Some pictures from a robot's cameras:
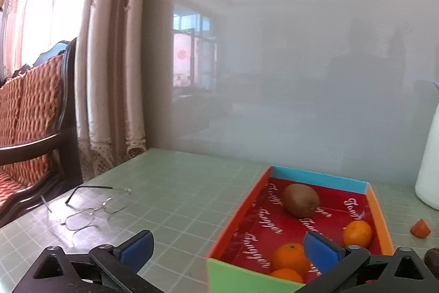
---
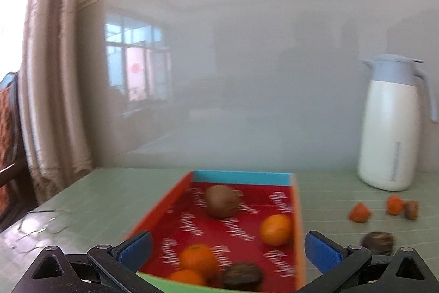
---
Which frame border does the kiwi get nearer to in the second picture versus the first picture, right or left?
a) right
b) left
b

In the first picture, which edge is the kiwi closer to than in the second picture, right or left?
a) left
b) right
b

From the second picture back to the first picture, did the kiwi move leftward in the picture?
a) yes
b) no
b

